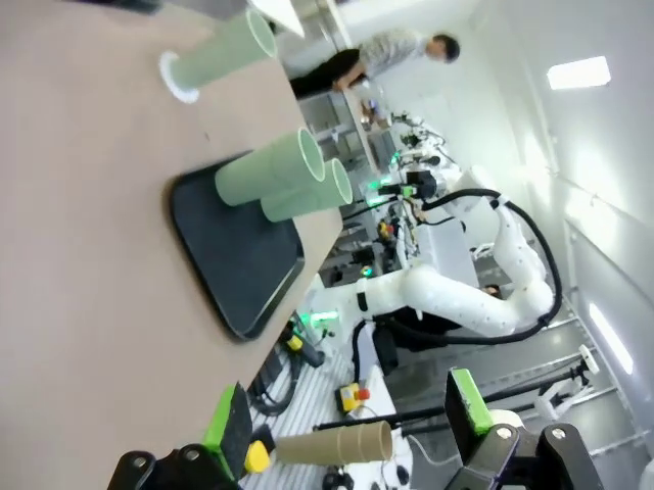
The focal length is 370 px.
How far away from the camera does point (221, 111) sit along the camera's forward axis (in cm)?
64.5

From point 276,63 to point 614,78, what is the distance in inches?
102.16

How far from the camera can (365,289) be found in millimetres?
1053

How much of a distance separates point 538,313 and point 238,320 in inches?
31.48

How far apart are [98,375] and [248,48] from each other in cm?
45.9

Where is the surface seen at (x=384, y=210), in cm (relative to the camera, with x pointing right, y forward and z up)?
(41.1, 256.0, 28.7)

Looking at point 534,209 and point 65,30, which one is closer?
point 65,30

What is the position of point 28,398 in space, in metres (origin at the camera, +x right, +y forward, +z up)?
(-0.243, 0.217, -0.120)

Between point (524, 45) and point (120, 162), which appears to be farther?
point (524, 45)

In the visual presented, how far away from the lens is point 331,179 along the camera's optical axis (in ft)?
2.074

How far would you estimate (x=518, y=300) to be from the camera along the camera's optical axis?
3.053 feet

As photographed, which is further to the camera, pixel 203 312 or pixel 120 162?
pixel 203 312

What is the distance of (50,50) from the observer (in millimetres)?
297

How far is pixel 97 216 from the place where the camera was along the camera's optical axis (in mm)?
345

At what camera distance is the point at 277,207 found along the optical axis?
68.6cm

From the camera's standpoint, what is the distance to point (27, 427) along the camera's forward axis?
206 mm

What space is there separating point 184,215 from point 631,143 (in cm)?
304.8

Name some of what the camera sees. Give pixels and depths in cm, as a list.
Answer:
- coaster [186, 96]: 54.7 cm
